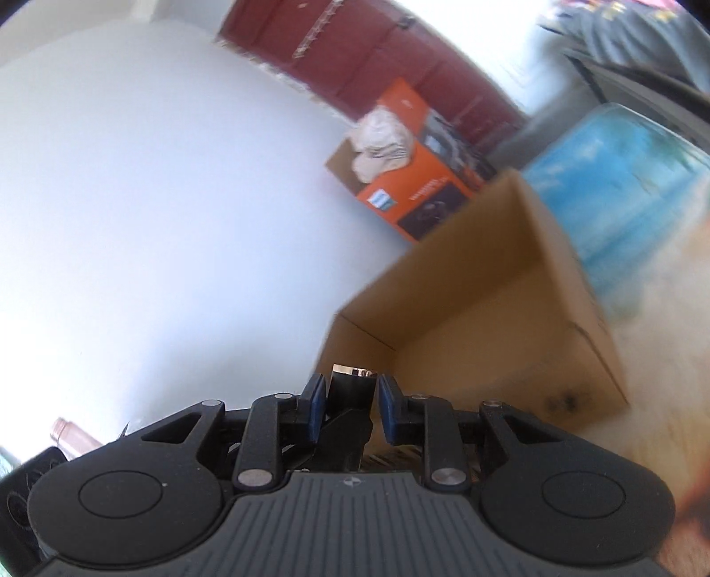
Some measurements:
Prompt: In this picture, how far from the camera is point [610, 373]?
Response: 15.0 centimeters

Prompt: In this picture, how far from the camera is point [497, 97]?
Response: 147.4 centimeters

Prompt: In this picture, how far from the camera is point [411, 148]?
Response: 114.0 centimeters

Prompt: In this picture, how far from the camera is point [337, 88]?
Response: 171.5 centimeters

